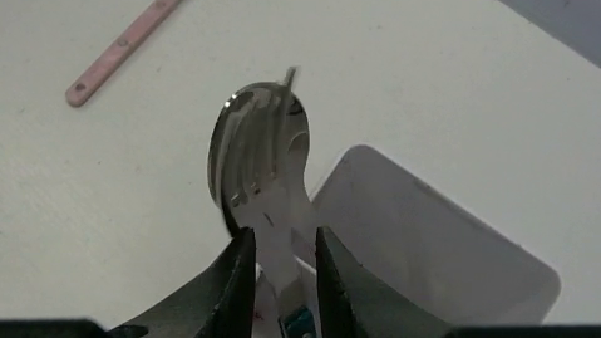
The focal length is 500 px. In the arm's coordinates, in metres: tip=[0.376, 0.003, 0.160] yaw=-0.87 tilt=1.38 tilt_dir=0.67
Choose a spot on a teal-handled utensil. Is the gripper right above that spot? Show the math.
Teal-handled utensil: pixel (257, 157)
Where the gripper would land: (282, 240)
Error right in the image ≈ -0.011 m
Error up in the image ≈ 0.015 m
Image right, in the arm's axes = (cos(yaw), sin(yaw)) = (cos(-0.87), sin(-0.87)) = (0.645, -0.764)
Image up, in the arm's axes = (-sin(yaw), cos(yaw)) = (0.764, 0.645)
Move = error right * image right + error up * image up = -0.011 * (0.645, -0.764) + 0.015 * (0.764, 0.645) = (0.004, 0.018) m
New position = tip + move = (0.376, 0.003) + (0.004, 0.018) = (0.380, 0.021) m
Length of the move = sqrt(0.004^2 + 0.018^2) = 0.018 m
Lined up (within 0.02 m)? 0.018 < 0.02, so yes
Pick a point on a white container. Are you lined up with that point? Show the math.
White container: pixel (433, 251)
Where the gripper would land: (282, 240)
Error right in the image ≈ 0.067 m
Error up in the image ≈ 0.011 m (as if seen from straight overhead; perspective puts the point's pixel below the landing spot)
Image right, in the arm's axes = (cos(yaw), sin(yaw)) = (cos(-0.87), sin(-0.87)) = (0.645, -0.764)
Image up, in the arm's axes = (-sin(yaw), cos(yaw)) = (0.764, 0.645)
Move = error right * image right + error up * image up = 0.067 * (0.645, -0.764) + 0.011 * (0.764, 0.645) = (0.052, -0.044) m
New position = tip + move = (0.376, 0.003) + (0.052, -0.044) = (0.428, -0.041) m
Length of the move = sqrt(0.052^2 + (-0.044)^2) = 0.068 m
Lined up (within 0.02 m)? 0.068 >= 0.02, so no
